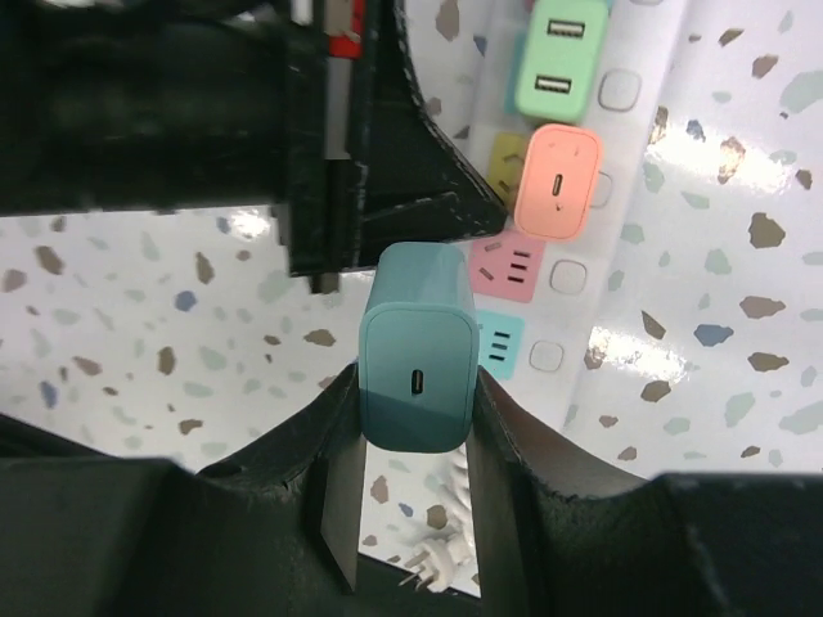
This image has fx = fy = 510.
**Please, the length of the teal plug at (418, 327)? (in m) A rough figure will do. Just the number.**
0.06

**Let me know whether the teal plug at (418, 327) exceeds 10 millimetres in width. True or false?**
True

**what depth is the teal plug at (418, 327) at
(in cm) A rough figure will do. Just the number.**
11

